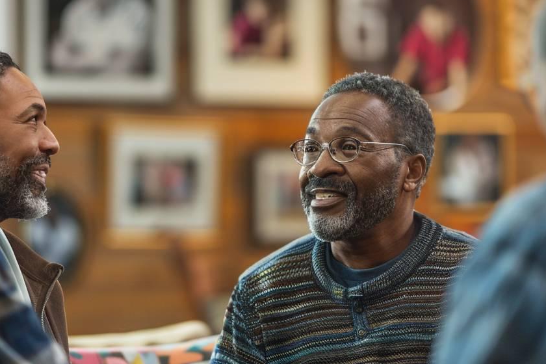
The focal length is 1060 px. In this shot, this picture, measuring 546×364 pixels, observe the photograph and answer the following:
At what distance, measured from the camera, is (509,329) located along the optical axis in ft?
4.78

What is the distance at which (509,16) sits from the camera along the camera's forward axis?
741 centimetres

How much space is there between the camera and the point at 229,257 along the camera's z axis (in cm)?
672

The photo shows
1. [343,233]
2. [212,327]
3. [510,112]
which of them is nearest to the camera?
[343,233]

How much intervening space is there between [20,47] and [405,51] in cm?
254

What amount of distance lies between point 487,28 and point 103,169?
9.24 ft

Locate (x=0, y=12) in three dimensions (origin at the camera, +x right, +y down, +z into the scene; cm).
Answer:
(-164, -102, 635)

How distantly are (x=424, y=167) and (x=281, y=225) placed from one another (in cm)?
371

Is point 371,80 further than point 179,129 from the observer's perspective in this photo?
No

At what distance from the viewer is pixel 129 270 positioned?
21.5ft

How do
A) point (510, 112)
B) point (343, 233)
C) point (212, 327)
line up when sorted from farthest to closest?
point (510, 112) → point (212, 327) → point (343, 233)

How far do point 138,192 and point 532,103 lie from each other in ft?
15.9

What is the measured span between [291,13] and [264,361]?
4.33m

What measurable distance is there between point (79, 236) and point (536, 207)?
5144 millimetres

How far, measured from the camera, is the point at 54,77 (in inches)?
252

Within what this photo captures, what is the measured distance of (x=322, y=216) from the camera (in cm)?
296

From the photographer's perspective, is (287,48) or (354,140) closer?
(354,140)

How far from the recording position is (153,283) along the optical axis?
21.7ft

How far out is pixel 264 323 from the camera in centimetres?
291

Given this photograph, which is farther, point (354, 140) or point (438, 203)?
point (438, 203)

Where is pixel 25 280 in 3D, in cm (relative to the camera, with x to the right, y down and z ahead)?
(-72, 29, 306)

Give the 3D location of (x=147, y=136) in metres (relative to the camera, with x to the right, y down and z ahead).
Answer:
(-0.78, -0.29, 6.59)

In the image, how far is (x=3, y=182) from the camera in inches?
121
